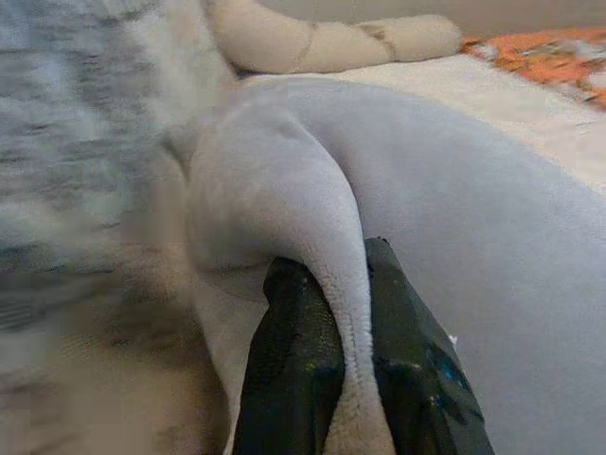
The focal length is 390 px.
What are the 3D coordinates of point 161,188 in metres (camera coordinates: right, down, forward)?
(-0.098, -0.028, 0.264)

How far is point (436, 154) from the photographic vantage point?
0.128m

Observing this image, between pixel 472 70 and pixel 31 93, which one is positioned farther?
pixel 472 70

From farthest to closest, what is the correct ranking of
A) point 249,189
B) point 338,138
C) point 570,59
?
point 570,59, point 338,138, point 249,189

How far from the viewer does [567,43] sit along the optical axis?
3.681 ft

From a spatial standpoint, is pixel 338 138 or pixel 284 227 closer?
pixel 284 227

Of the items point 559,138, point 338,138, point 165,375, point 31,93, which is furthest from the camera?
point 559,138

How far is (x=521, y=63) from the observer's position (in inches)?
39.24

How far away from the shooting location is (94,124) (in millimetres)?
202

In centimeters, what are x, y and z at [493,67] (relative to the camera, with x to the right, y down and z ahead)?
(49.3, -42.5, 101.0)

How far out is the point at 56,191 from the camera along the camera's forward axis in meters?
0.154

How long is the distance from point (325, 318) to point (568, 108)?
94.2 cm

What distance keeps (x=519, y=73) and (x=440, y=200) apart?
104.3cm

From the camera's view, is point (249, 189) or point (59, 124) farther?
point (59, 124)

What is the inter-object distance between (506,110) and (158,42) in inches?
27.78

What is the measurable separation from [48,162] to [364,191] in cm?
12.9

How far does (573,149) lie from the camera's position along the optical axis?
663 mm

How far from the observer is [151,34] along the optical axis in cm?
35.3

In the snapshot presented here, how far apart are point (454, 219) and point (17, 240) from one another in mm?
138

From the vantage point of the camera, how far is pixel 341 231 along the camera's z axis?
73mm

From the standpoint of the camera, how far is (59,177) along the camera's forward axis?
0.159 m

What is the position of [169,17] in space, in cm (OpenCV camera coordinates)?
(-16.3, -25.5, 46.2)

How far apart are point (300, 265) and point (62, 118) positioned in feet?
0.526
